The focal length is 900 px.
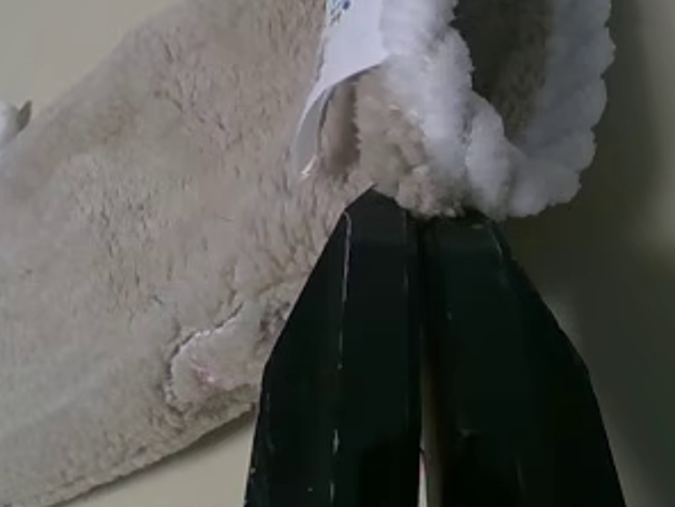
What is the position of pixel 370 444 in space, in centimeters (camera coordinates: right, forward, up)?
(0.3, 8.1, -1.7)

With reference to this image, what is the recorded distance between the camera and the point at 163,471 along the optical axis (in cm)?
18.1

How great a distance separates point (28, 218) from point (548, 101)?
6.39 inches

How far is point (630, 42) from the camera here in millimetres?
134

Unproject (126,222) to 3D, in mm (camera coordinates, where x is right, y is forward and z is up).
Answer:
(-49, 209, 7)

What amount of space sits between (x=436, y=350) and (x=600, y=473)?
0.80 inches

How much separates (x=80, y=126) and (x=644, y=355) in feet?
0.537

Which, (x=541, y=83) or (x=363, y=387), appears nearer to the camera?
(x=363, y=387)

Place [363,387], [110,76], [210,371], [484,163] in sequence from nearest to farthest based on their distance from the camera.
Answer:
1. [363,387]
2. [484,163]
3. [210,371]
4. [110,76]

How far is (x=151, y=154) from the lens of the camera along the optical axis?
209 mm

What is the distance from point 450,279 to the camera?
0.100m

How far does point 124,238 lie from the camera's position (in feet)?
0.679

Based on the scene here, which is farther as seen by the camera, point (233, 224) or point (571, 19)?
point (233, 224)

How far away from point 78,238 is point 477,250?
5.59 inches

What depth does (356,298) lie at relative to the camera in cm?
9.8

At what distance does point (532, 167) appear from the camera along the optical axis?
0.405ft

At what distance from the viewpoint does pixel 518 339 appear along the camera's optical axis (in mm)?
91

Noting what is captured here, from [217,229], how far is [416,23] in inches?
2.89

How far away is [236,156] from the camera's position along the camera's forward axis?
0.611ft

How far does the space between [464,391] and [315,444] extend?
1.5 cm

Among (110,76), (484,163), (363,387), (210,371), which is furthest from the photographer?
(110,76)

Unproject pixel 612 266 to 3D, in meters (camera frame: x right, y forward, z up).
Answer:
(0.039, 0.128, -0.002)

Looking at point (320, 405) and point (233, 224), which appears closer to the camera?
point (320, 405)
